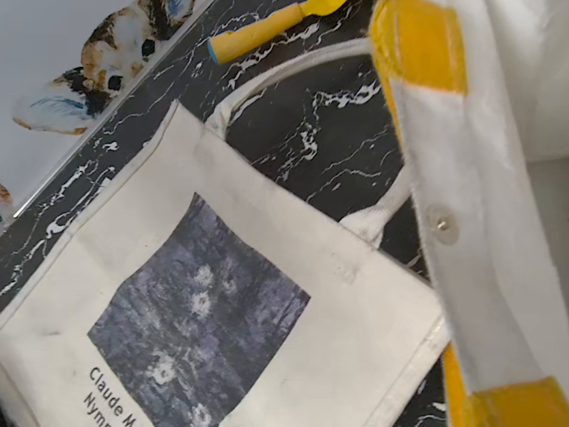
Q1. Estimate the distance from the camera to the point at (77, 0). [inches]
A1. 22.1 inches

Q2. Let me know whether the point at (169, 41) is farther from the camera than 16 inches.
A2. yes

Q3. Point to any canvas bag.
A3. (292, 280)

